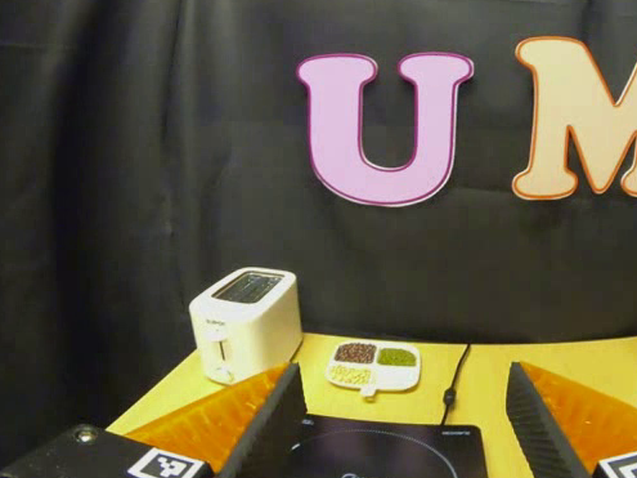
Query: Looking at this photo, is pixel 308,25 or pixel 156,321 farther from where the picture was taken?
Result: pixel 156,321
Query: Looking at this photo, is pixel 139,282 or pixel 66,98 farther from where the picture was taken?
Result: pixel 139,282
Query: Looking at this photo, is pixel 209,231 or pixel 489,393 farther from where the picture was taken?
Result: pixel 209,231
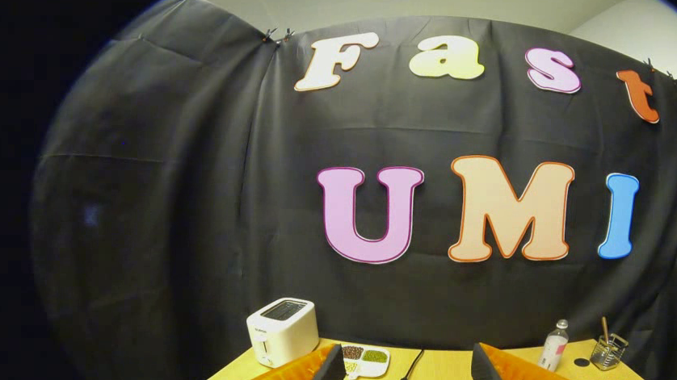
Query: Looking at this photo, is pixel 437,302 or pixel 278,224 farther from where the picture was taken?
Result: pixel 278,224
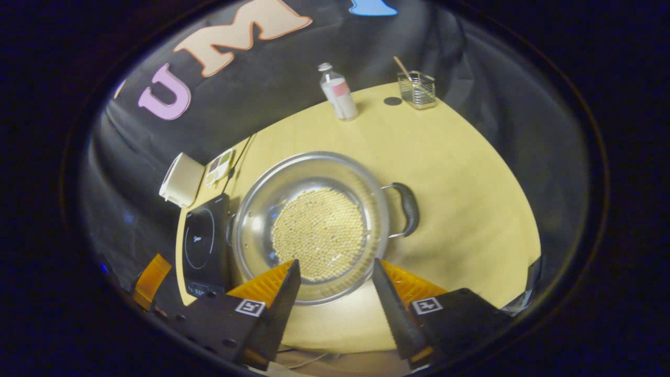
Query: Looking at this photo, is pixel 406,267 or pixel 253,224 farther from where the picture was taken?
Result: pixel 253,224
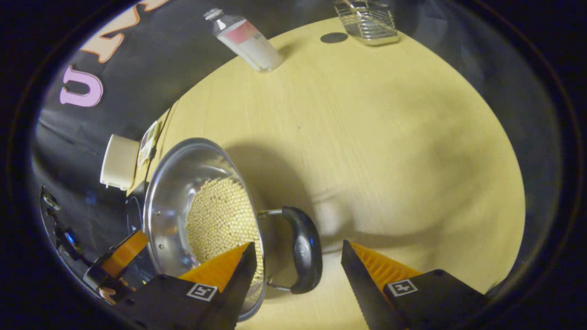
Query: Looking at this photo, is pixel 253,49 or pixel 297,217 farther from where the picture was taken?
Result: pixel 253,49
